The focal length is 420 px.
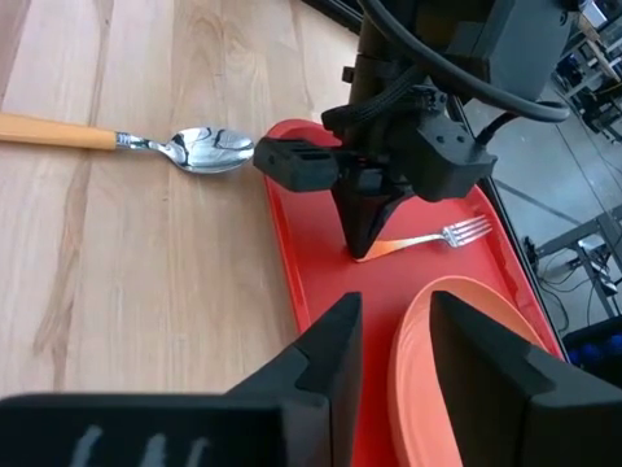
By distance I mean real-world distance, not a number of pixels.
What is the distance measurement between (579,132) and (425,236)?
13.992 feet

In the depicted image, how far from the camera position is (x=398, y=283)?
1.240 ft

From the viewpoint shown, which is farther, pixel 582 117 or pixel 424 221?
pixel 582 117

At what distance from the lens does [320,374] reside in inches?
2.54

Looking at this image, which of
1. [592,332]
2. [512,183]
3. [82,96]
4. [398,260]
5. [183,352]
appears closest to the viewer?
[183,352]

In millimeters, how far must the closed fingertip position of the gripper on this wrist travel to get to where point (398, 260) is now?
293

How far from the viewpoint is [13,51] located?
274mm

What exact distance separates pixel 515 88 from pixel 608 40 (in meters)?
4.203

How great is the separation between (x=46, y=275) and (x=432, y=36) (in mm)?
236

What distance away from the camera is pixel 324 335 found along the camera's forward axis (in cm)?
7.9

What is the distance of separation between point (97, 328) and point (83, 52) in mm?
194

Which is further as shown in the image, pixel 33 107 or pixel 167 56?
pixel 167 56

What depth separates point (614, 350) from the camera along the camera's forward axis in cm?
160.6

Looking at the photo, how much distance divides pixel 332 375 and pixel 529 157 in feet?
10.493

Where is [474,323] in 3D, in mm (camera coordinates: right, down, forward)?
(33, 18, 82)

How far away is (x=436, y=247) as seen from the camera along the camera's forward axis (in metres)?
0.442

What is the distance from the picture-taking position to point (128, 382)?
22.1 centimetres

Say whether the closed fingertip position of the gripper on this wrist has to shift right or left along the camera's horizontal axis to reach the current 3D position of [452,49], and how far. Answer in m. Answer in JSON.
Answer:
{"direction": "right", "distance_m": 0.052}

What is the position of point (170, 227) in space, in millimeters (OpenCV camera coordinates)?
(-88, -4, 277)

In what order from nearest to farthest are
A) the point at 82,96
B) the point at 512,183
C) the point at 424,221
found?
the point at 82,96 → the point at 424,221 → the point at 512,183

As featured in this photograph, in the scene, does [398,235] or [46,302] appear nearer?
[46,302]

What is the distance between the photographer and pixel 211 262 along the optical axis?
282 millimetres

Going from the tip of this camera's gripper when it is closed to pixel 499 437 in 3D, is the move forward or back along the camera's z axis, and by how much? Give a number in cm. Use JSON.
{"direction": "back", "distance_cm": 4.3}

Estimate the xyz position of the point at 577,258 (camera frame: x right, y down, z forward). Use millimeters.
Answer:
(1456, 138, 2178)

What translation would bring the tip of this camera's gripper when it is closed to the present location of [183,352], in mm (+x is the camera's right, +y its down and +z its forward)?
(-92, 48, 136)

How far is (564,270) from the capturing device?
88.07 inches

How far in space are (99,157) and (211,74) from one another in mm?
139
